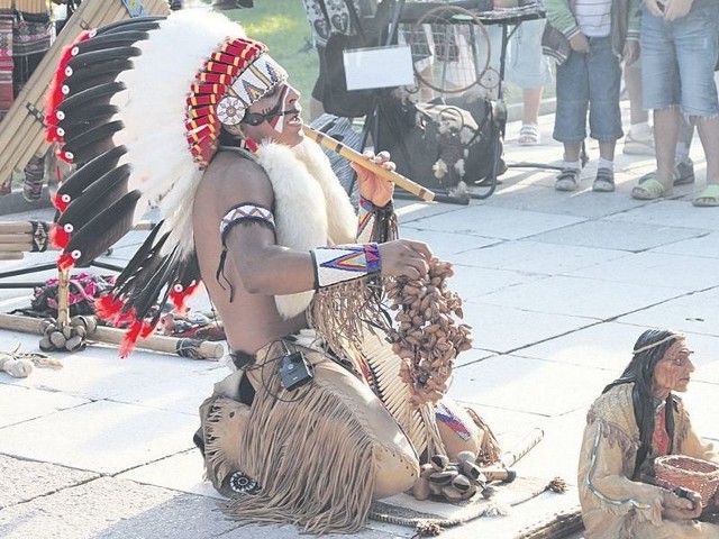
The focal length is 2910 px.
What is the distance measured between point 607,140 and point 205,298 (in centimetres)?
530

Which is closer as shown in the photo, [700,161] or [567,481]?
[567,481]

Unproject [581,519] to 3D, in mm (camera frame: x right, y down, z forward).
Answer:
(627, 706, 8211)

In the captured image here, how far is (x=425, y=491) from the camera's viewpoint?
28.1ft

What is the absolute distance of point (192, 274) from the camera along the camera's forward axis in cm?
911

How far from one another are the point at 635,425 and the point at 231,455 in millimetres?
1449

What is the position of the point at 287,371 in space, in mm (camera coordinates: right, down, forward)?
(-211, 297, 8484)

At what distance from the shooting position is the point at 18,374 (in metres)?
11.4

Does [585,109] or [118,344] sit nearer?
[118,344]

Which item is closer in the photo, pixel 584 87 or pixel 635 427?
pixel 635 427

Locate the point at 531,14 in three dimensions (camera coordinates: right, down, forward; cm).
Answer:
(114, -169, 1917)

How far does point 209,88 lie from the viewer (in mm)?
8602

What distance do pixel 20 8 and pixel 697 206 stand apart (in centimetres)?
539

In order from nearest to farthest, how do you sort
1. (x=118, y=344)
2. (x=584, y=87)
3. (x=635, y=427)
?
1. (x=635, y=427)
2. (x=118, y=344)
3. (x=584, y=87)

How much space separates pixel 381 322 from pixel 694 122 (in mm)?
9605

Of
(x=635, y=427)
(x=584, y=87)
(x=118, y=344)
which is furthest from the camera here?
(x=584, y=87)

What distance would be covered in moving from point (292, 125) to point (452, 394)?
2.10m

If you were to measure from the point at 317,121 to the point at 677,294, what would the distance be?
15.8 ft

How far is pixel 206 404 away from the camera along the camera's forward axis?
8.88 meters

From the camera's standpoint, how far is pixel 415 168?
1886 cm

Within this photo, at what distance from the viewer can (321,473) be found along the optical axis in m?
8.34

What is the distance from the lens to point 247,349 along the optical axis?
28.7ft

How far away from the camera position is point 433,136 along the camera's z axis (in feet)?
61.0
